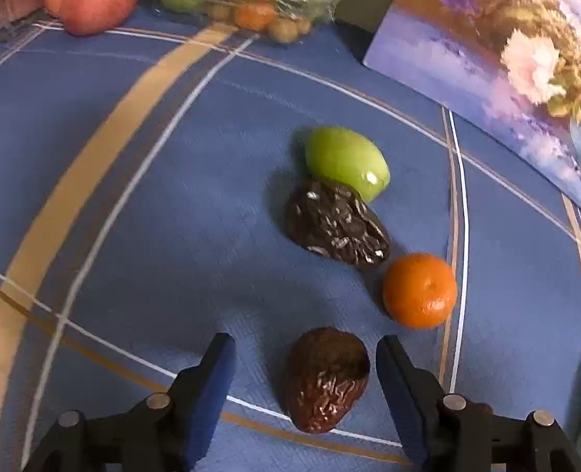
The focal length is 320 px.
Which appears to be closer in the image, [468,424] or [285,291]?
[468,424]

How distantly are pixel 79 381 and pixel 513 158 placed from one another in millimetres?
395

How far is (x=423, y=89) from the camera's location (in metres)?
0.262

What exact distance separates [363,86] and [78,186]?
223 mm

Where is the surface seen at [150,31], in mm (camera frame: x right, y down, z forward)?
(-125, -183, 218)

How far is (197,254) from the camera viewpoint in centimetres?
14.3

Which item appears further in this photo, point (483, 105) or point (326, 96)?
point (483, 105)

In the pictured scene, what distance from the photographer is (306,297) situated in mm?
147

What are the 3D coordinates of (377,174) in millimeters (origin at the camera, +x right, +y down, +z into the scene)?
(45, -32, 157)

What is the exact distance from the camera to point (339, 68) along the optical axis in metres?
0.247

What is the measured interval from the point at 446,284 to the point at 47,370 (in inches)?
7.49

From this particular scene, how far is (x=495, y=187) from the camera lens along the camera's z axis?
22.9 centimetres

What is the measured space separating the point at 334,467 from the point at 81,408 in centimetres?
11.5

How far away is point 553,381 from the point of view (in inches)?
6.27

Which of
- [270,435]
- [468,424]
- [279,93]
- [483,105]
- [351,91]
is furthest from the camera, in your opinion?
[483,105]

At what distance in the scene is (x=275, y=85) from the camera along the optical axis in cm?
21.1

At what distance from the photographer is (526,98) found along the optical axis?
9.08 inches

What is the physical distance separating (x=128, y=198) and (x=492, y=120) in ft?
1.068

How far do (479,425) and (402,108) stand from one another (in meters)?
0.245

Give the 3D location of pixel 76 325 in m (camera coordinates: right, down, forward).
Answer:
(-0.096, 0.038, 0.114)

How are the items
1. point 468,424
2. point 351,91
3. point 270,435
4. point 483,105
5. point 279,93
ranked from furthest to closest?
point 483,105
point 351,91
point 279,93
point 270,435
point 468,424

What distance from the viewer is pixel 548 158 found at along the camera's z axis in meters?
0.263

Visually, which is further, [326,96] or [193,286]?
[326,96]
